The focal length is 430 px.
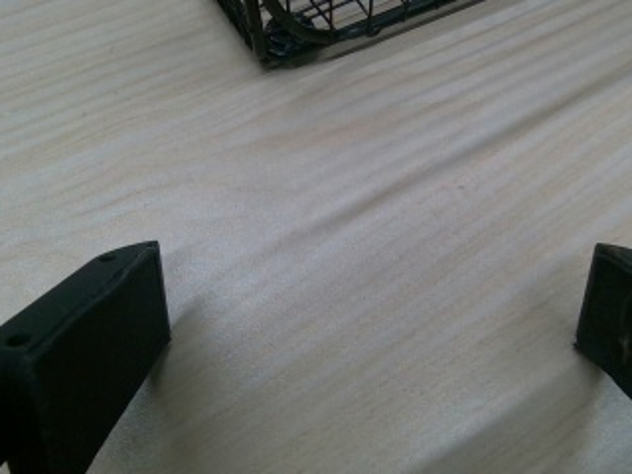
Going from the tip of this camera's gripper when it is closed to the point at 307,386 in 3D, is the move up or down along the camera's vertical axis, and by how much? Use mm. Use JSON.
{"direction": "down", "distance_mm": 26}

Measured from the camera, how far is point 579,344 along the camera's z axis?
0.095 metres

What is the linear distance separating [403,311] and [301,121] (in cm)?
6.5

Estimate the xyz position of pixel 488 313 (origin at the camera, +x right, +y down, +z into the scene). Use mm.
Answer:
(42, 18, 101)

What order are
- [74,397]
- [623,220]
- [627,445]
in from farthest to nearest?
[623,220] > [627,445] > [74,397]

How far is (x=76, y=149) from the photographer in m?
0.130

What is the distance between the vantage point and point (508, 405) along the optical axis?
0.092 meters

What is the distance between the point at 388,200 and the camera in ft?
0.381

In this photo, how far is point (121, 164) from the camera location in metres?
0.127

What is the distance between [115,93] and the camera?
0.458 feet

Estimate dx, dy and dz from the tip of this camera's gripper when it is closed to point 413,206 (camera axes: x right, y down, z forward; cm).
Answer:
(1.2, -1.6, 0.2)

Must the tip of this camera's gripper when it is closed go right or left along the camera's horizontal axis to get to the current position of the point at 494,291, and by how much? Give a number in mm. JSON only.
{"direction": "right", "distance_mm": 30}

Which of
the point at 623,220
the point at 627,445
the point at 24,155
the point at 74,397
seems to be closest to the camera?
the point at 74,397

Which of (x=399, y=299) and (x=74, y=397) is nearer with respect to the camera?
(x=74, y=397)

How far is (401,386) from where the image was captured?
0.095 metres

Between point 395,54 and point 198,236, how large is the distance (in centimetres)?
8.7

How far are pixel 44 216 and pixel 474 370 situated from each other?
0.391ft

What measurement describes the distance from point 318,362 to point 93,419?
1.85 inches

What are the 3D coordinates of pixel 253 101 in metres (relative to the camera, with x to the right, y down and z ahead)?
(-0.019, -0.042, 0.135)

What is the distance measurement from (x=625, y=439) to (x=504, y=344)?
30 mm

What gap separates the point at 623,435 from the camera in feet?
0.289

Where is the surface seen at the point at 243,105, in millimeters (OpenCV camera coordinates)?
(-22, -41, 134)

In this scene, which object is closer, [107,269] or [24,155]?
[107,269]

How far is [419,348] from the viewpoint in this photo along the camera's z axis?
0.099 m

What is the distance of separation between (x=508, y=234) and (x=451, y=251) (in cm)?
1.6

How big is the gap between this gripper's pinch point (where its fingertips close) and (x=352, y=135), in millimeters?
40

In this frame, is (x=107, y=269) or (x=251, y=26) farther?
(x=251, y=26)
